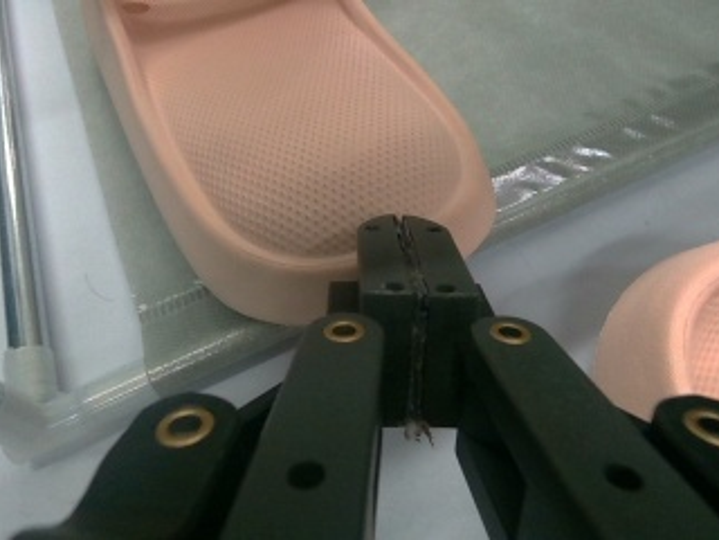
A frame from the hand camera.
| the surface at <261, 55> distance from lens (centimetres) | 15.7 |
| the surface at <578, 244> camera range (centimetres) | 15.4 |
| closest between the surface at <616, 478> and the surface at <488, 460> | surface at <616, 478> |
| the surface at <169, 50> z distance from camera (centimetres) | 16.2 |
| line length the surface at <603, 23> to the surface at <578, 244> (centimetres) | 12.0 |
